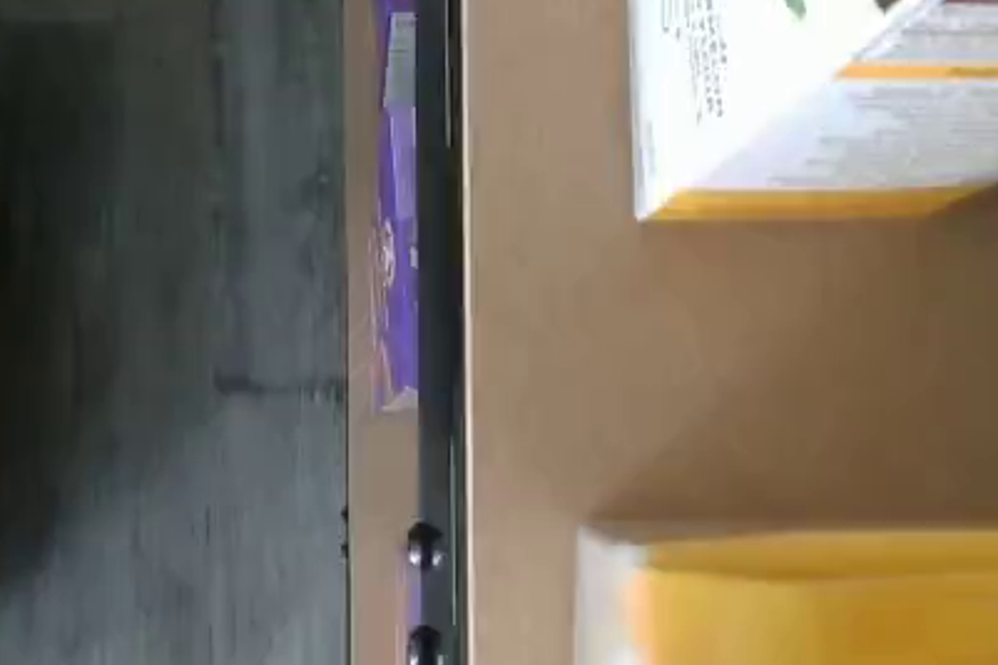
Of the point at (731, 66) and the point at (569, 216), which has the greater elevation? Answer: The point at (731, 66).
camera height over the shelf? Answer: Roughly 25.1 cm.
